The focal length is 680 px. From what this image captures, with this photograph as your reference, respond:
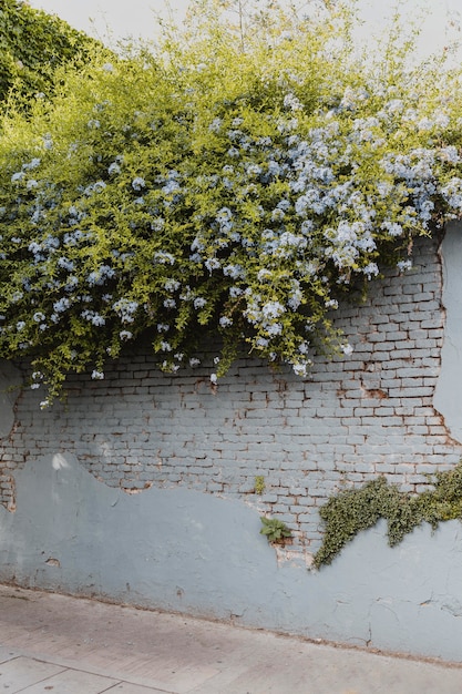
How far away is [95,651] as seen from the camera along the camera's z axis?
17.5 feet

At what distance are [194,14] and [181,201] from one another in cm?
183

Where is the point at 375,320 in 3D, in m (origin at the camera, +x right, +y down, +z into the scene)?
(1.09, -0.20, 5.17)

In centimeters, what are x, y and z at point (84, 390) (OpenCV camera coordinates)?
(-144, 43, 677)

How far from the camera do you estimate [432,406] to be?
4.90 metres

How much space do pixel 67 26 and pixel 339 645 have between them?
8.78m

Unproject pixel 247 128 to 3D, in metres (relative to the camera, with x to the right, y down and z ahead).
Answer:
(0.13, -1.67, 5.22)

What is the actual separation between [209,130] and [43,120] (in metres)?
2.14

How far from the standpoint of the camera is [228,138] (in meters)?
5.32

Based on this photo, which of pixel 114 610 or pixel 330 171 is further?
pixel 114 610

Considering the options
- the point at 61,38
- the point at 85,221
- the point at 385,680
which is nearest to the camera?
the point at 385,680

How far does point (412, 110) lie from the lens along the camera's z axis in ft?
15.9

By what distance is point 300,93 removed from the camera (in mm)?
5352

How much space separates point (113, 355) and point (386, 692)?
324 cm

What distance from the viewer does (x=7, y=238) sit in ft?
19.9

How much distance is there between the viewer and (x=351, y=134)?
4953mm

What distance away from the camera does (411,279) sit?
5004 mm

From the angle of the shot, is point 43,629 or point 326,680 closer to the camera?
point 326,680

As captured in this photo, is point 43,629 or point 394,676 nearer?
point 394,676

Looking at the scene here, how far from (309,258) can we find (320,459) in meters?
1.58

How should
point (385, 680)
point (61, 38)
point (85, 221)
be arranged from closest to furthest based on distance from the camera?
point (385, 680)
point (85, 221)
point (61, 38)

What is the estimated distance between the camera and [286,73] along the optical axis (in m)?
5.32

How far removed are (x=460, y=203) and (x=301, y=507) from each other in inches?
101
